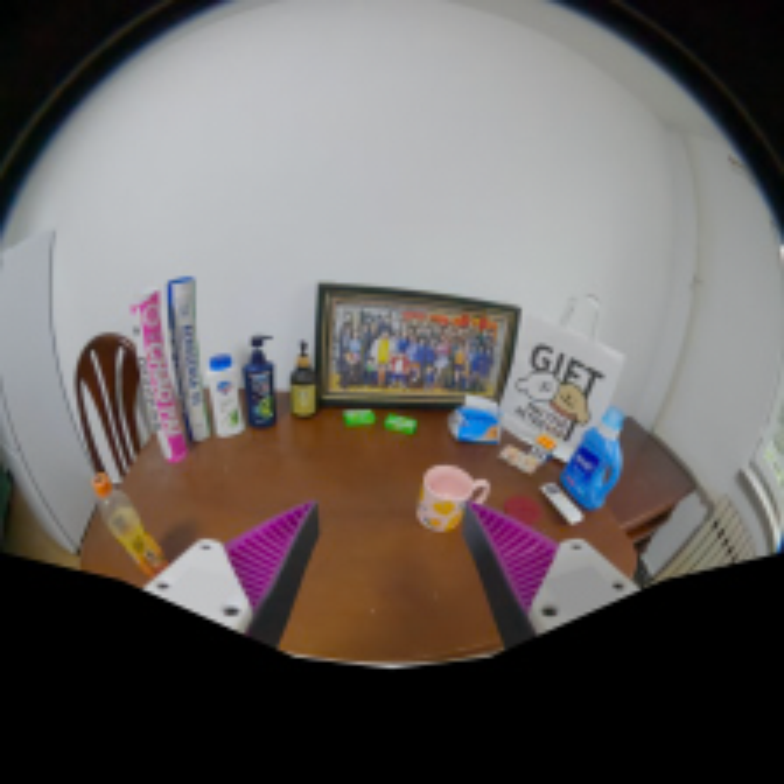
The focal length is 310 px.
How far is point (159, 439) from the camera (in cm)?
53.8
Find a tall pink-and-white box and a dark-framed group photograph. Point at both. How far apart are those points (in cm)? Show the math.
Tall pink-and-white box: at (159, 365), depth ~ 47.6 cm
Dark-framed group photograph: at (418, 348), depth ~ 89.4 cm
Offset across the image ~ 54.7 cm
Depth offset = 89.4 - 47.6 = 41.8 cm
Total distance = sqrt(offset across the image**2 + depth offset**2) = sqrt(54.7**2 + 41.8**2) = 68.8 cm
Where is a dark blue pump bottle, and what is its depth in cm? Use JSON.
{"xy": [260, 379], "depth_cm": 68.7}
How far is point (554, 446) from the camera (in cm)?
76.2
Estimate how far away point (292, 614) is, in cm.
34.9
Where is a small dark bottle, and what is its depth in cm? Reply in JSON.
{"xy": [306, 383], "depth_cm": 77.2}
